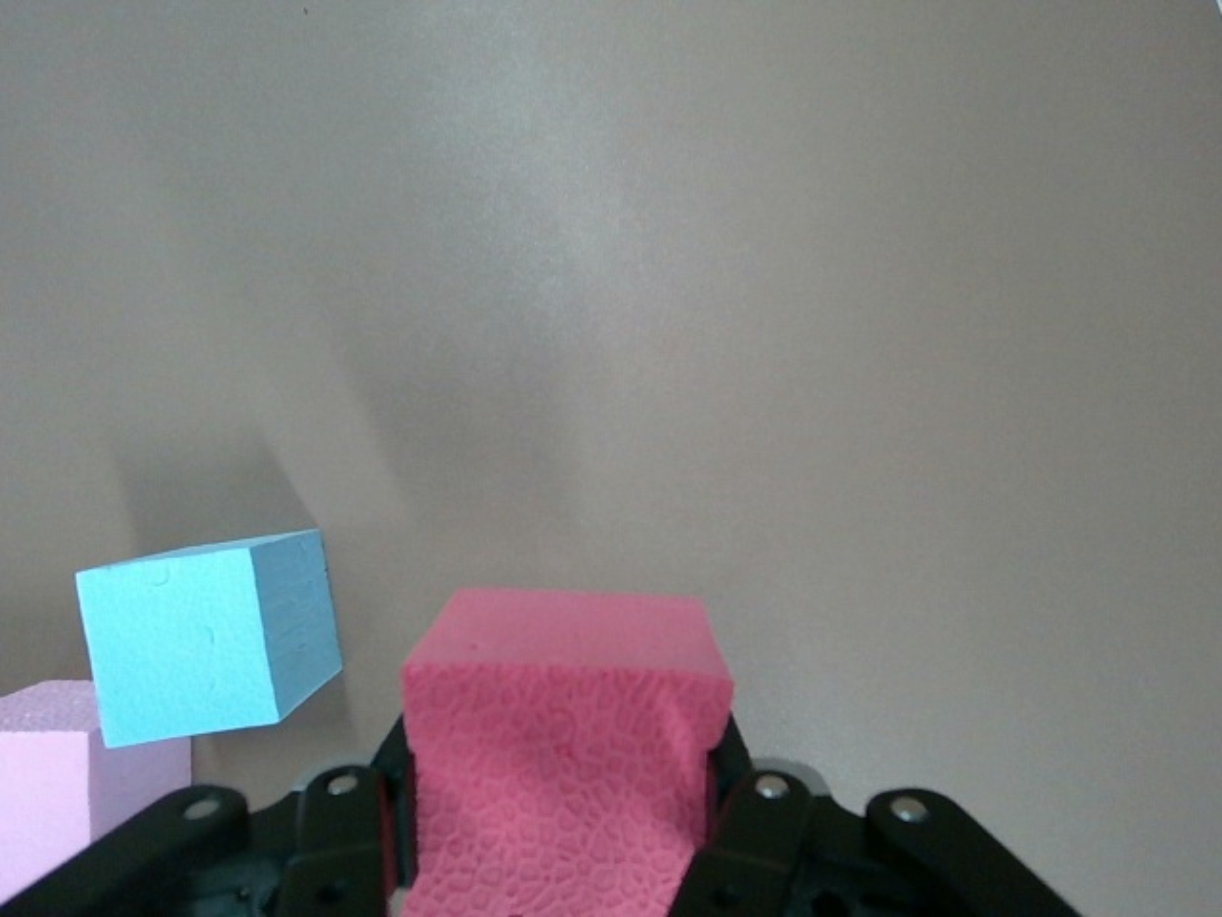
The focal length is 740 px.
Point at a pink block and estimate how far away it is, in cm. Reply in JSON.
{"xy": [569, 711], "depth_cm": 12.3}
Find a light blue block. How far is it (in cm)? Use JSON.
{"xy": [210, 639], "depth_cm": 24.3}
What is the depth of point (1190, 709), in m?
0.312
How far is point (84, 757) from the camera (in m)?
0.246
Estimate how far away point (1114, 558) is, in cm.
30.9
